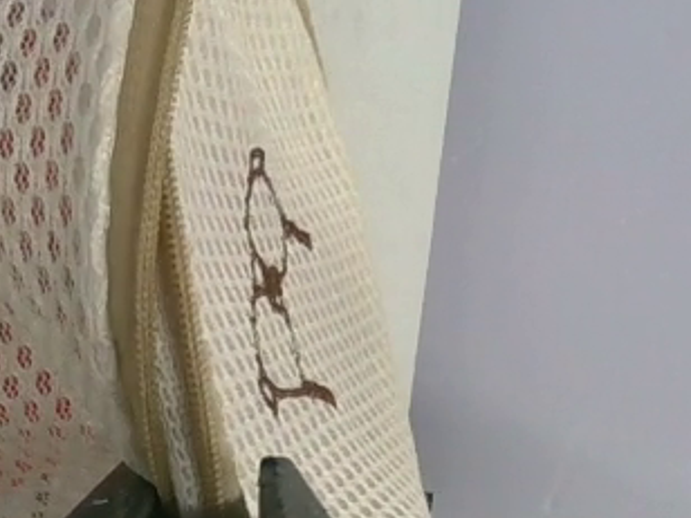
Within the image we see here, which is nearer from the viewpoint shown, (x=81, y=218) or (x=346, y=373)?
(x=81, y=218)

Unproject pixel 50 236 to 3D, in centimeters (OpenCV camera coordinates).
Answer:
(-3.6, -0.3, 11.7)

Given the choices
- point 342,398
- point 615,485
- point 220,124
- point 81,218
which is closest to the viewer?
point 81,218

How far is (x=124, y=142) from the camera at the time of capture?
11.4 centimetres

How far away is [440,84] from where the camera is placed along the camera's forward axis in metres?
0.730

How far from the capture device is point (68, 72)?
0.117 metres

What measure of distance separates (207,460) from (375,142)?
1.699ft

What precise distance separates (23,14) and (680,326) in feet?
2.197

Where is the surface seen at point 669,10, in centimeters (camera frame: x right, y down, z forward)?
(22.6, -17.4, 73.3)

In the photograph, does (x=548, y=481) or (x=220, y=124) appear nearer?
(x=220, y=124)

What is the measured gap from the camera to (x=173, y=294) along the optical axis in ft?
0.385

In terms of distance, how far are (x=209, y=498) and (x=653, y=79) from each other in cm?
67.9

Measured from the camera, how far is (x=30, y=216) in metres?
0.118

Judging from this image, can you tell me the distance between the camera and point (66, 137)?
0.383 ft

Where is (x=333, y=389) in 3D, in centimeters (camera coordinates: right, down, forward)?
(-0.3, 2.7, 20.2)

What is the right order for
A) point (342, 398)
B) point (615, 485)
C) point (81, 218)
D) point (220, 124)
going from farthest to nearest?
point (615, 485) > point (342, 398) > point (220, 124) > point (81, 218)

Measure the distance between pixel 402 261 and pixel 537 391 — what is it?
0.158 m

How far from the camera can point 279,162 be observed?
0.657 ft

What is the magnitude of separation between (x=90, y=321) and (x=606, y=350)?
0.670 meters

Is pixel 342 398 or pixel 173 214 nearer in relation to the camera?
pixel 173 214

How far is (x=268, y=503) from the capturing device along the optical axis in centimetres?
11.6

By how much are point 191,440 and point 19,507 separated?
4.0cm

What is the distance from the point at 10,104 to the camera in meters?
0.118
